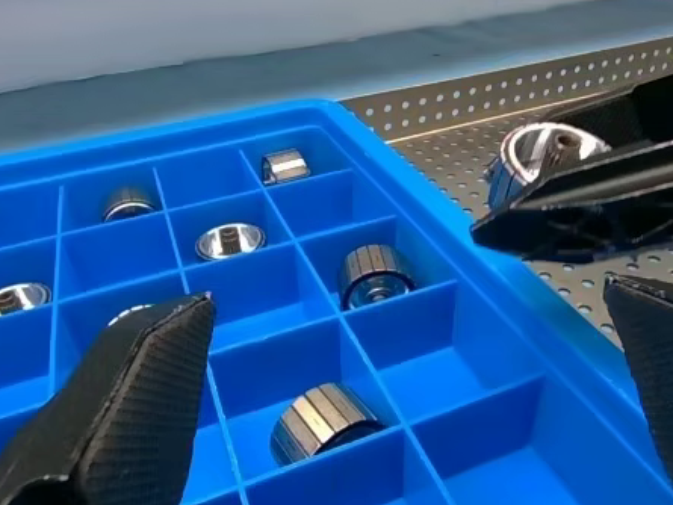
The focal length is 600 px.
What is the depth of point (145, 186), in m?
0.31
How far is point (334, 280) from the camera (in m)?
0.28
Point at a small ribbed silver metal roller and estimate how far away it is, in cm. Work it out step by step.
Position in the image: (327, 416)
Endpoints: (272, 436), (362, 403)
Span in pixels = √((362 − 272)² + (436 − 403)²) = 96 px
Real span ≈ 3.1 cm
Distance from the camera = focal length × real span / span in pixels = 600 × 3.1 / 96 = 19.4 cm
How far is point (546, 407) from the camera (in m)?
0.19
